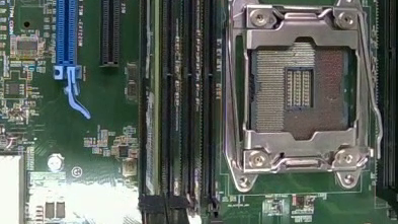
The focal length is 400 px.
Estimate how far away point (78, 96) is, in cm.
19.3
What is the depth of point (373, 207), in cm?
20.7
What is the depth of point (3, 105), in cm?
19.0
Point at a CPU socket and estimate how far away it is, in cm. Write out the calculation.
Position in the image: (298, 80)
Edges: (300, 6), (303, 171)
Size in the image = sqrt((303 - 300)^2 + (171 - 6)^2) = 165 px
True size: about 8.3 cm
Distance from the camera = focal length * true size / size in the image = 400 * 8.3 / 165 = 20.1 cm
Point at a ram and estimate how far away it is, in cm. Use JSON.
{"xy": [155, 57], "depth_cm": 19.4}
